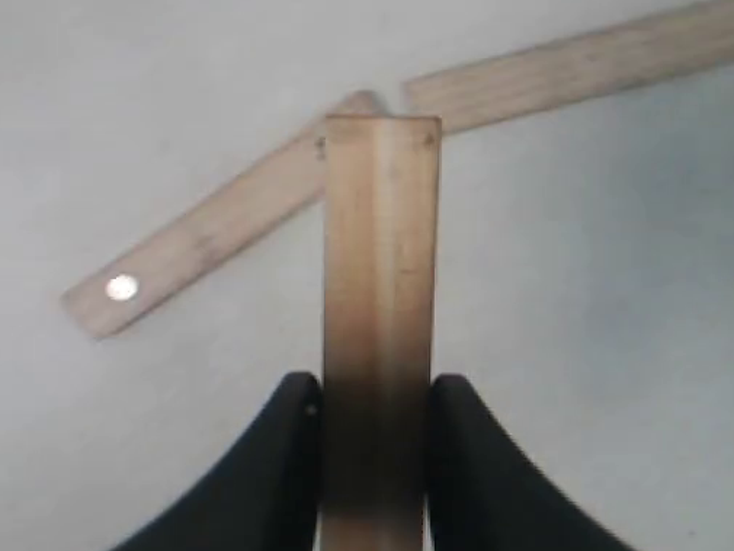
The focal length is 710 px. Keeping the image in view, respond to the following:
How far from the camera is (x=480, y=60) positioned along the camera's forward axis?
21.0 cm

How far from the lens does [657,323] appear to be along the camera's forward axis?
227mm

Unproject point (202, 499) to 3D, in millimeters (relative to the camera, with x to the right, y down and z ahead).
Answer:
(-17, 24, 78)

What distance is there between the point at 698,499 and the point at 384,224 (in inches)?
7.40

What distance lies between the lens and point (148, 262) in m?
0.21

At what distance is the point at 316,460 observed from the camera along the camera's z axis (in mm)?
89

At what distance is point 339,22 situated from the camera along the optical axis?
0.676 ft

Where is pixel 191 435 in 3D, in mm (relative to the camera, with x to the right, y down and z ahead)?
(-54, 49, 224)

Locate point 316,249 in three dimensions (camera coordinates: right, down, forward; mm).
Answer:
(-15, -8, 217)

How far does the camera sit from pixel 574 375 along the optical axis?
0.23 metres

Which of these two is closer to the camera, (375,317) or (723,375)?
(375,317)

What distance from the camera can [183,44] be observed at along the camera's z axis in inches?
8.06

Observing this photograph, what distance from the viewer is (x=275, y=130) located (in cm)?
21.0

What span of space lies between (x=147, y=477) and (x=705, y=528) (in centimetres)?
17.9

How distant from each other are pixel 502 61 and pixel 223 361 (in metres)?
0.12

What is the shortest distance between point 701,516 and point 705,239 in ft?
0.30

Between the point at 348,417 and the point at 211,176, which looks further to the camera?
the point at 211,176

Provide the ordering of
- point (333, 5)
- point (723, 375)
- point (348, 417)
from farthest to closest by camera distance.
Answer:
point (723, 375) → point (333, 5) → point (348, 417)

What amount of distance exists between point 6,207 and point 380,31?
0.12 meters

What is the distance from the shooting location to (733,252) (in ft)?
0.74

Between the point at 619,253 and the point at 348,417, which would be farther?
the point at 619,253

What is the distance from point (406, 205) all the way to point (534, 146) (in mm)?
126

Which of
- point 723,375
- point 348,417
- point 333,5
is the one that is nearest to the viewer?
point 348,417
